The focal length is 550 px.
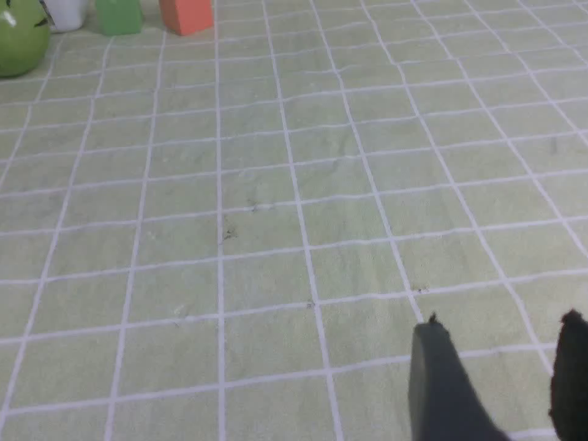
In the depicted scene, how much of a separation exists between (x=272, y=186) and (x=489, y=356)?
0.539 ft

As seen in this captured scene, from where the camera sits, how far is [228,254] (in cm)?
31.3

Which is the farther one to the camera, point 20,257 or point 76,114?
point 76,114

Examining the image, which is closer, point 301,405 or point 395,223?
point 301,405

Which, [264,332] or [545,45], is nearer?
[264,332]

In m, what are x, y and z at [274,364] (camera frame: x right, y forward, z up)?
(-0.009, 0.259, -0.067)

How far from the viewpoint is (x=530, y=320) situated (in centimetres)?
27.0

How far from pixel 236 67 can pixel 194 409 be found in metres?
0.314

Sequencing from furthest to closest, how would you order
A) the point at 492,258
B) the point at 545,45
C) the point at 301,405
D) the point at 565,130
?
the point at 545,45 > the point at 565,130 > the point at 492,258 > the point at 301,405

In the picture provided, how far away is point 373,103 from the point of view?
0.416 meters

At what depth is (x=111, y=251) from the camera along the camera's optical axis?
320mm

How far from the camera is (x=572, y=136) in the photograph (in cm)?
37.0

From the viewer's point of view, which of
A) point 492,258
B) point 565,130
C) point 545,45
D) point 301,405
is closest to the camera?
point 301,405

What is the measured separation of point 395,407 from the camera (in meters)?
0.241

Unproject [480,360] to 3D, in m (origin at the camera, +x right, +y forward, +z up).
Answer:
(0.084, 0.255, -0.064)

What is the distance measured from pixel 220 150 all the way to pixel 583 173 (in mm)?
231

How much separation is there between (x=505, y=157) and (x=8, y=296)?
30.9 centimetres

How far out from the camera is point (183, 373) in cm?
25.9

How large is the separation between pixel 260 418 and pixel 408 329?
0.271 ft

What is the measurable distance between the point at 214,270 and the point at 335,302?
0.232ft

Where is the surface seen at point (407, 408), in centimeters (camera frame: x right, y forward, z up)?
(4.9, 24.1, -8.1)

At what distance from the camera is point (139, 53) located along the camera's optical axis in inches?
19.94

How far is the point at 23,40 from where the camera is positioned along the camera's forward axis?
17.98 inches
